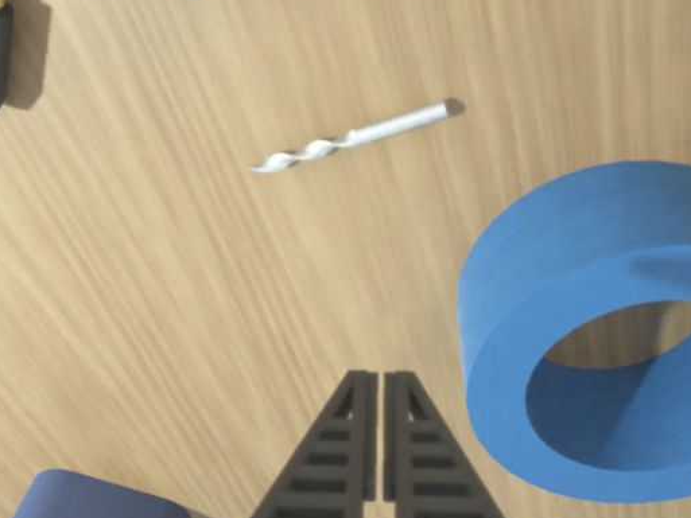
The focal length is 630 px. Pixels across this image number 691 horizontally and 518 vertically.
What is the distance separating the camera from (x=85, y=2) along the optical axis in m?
0.186

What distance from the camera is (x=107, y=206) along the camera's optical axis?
0.749 ft

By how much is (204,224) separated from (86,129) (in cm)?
5.0

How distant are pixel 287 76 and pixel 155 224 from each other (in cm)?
7.7

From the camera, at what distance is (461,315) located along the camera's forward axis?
22.1 cm

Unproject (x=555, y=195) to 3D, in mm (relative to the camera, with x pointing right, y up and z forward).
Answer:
(67, 20, 199)

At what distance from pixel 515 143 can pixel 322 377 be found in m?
0.129

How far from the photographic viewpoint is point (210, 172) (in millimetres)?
216

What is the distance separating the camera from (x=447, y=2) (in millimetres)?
177

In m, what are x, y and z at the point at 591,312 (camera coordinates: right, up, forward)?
(0.070, -0.015, 0.177)

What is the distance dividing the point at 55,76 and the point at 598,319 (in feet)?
0.686

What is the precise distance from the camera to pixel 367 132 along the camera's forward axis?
0.646 feet

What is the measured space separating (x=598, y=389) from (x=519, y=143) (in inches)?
4.26

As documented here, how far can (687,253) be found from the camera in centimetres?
16.3

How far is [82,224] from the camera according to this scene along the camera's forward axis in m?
0.234

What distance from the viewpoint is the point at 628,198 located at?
18.3 centimetres

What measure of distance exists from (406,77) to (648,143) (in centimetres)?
8.0

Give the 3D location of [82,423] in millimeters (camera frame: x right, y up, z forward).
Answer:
(-123, -77, 302)
